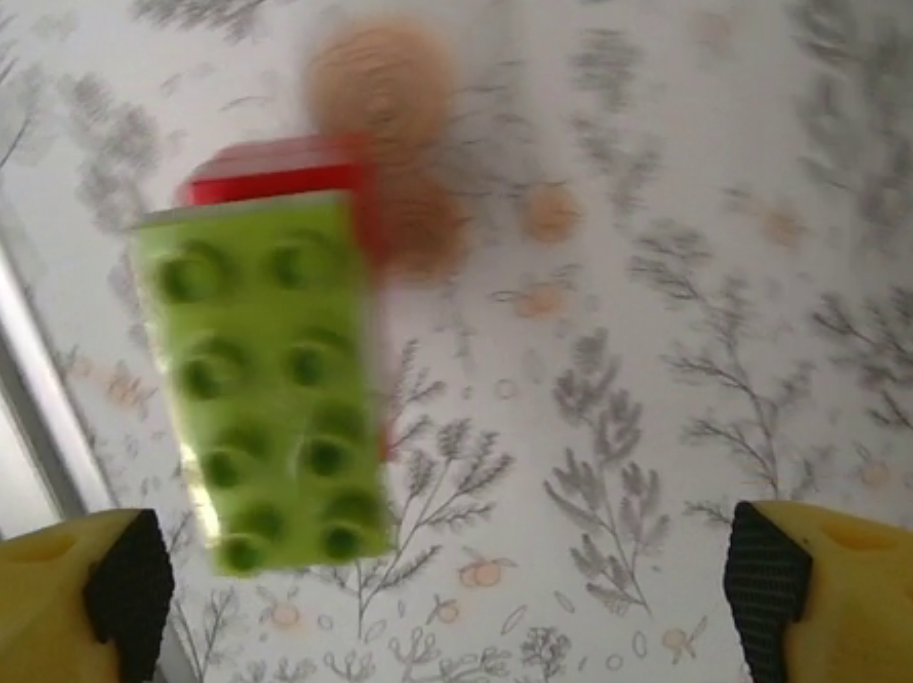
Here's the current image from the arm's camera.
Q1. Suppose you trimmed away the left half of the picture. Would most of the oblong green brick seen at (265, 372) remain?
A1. no

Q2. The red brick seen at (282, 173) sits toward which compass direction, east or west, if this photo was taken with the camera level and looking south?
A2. east

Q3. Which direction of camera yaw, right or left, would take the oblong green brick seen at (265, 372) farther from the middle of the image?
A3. right

